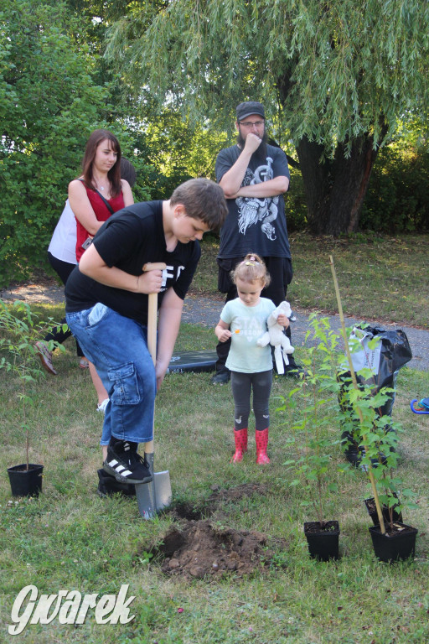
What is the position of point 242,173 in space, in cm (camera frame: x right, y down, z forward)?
(23, -121, 510)

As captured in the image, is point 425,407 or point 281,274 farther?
point 281,274

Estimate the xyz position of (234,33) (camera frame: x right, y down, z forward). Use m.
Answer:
(0.32, -4.68, 10.14)

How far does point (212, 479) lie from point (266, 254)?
7.43ft

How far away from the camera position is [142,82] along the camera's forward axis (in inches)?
501

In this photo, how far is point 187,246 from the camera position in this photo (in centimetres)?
337

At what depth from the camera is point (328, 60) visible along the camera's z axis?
10211mm

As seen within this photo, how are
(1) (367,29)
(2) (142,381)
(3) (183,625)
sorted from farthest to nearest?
(1) (367,29)
(2) (142,381)
(3) (183,625)

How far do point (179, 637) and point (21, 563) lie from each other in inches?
35.2

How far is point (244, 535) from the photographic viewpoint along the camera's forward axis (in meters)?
3.01

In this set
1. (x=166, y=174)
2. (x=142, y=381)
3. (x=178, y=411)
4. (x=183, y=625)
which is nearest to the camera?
(x=183, y=625)

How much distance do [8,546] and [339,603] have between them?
1544 millimetres

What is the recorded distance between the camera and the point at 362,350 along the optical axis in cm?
380

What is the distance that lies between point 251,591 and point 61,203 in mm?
4756

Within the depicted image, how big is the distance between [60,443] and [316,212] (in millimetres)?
12830

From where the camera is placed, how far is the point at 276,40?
10.1 m

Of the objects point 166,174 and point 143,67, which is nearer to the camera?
point 143,67

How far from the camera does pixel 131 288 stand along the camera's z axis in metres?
3.19

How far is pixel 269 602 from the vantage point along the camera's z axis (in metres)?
2.54

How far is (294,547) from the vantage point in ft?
9.59

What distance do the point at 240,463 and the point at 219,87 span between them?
9.75 meters

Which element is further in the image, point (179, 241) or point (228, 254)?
point (228, 254)

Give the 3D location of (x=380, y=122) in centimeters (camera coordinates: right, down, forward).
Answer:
(338, -406, 1268)
